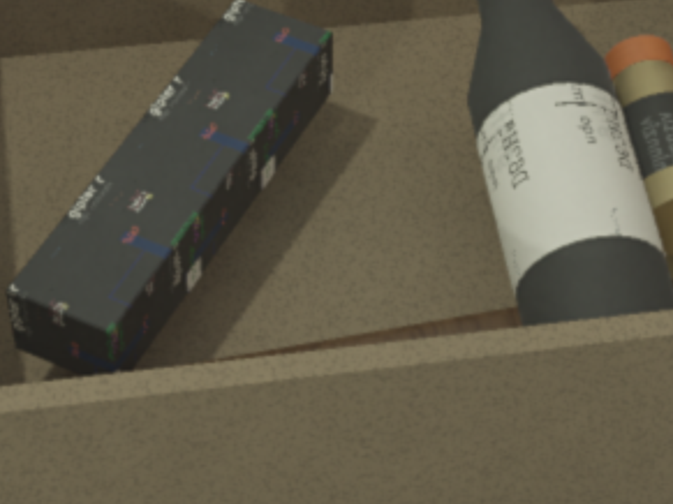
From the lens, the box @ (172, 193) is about 35.1 inches away.
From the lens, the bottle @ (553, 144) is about 34.3 inches away.
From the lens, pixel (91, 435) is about 30.4 inches away.
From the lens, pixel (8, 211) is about 38.1 inches away.
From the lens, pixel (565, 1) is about 41.6 inches away.
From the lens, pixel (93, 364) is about 34.2 inches away.
